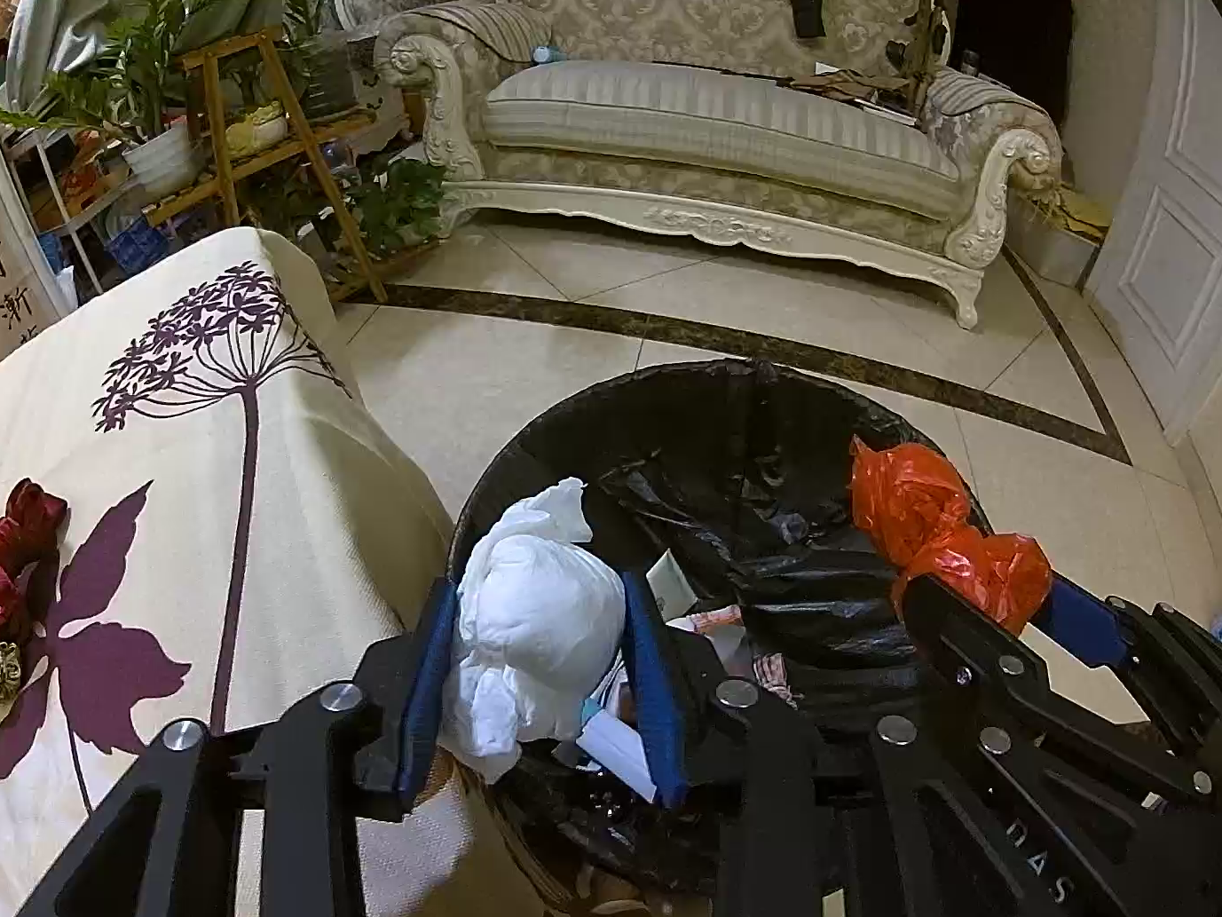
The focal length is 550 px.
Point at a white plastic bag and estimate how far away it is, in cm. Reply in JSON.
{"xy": [541, 608], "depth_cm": 9.1}
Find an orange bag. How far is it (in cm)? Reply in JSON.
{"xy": [907, 492], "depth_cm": 13.1}
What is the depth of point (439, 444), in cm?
102.1
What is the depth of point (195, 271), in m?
0.27
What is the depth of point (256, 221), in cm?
107.5
